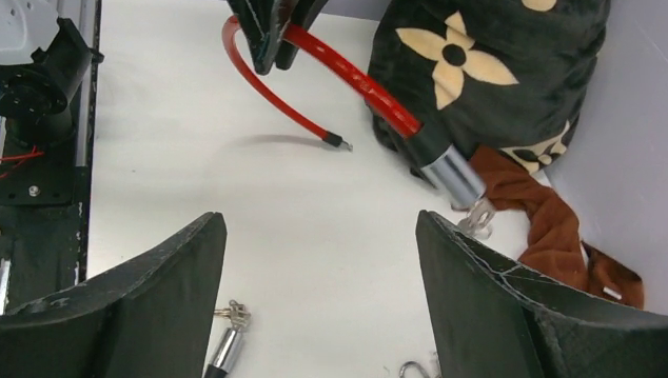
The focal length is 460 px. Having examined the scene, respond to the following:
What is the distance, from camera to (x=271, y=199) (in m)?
0.580

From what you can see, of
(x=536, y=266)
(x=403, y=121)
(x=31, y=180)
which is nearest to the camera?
(x=403, y=121)

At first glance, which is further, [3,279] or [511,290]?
[3,279]

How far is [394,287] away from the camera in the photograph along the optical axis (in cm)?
57.6

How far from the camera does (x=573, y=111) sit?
700 millimetres

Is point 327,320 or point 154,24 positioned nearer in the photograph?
point 327,320

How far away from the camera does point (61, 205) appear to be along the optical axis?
481 millimetres

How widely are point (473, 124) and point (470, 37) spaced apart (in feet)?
0.405

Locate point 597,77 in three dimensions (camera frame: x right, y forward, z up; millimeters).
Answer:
(419, 720, 178)

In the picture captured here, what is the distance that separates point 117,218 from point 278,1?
340 millimetres

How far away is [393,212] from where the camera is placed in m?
0.637

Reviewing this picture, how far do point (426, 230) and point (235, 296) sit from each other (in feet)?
1.322

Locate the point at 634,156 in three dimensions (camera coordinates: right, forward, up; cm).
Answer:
(44.7, 67.9, 4.9)

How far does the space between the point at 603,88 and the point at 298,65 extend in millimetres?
482

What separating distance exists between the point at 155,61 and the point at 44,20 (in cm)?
23.6

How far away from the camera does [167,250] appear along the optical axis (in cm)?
10.8

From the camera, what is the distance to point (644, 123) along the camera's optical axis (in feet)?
2.176

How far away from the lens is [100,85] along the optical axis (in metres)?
0.577

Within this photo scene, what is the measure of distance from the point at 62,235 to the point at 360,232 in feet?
1.128

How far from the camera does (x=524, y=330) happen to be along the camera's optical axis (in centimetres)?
7.1

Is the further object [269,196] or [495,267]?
[269,196]

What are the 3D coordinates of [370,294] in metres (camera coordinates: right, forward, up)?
(0.044, 0.560, -0.127)

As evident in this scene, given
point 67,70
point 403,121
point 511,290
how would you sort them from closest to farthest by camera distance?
point 511,290 → point 403,121 → point 67,70
